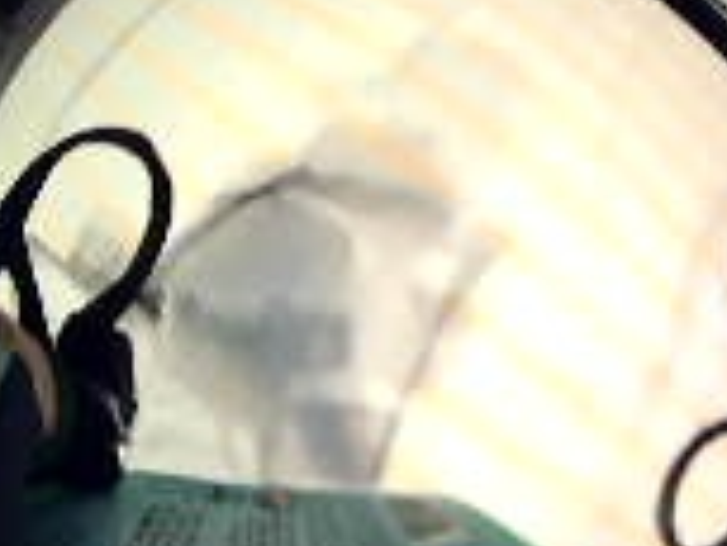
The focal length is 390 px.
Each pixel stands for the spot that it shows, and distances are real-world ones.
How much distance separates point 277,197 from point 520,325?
0.655 feet

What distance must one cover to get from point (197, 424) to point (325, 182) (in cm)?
20.2

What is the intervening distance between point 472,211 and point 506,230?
0.091ft

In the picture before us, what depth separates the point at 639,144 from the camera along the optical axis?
261 mm

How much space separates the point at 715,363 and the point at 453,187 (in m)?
0.28

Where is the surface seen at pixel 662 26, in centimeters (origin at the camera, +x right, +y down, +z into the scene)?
(27.9, -28.0, 27.1)

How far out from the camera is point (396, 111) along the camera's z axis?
0.941 ft

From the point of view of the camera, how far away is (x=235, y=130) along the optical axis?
0.30 metres

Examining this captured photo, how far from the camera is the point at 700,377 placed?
232 mm

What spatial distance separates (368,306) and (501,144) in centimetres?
15.5

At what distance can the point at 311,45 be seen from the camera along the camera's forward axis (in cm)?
30.4

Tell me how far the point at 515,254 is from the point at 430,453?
15.8cm

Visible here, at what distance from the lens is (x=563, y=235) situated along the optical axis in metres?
0.26

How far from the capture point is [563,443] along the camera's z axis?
24.4 centimetres

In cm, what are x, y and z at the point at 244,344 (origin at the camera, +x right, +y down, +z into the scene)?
(-8.8, 4.8, 27.6)

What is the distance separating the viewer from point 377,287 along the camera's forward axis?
0.27 metres

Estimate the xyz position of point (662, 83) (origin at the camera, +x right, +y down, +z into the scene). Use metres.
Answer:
(0.261, -0.196, 0.265)

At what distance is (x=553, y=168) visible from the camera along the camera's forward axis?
0.877ft
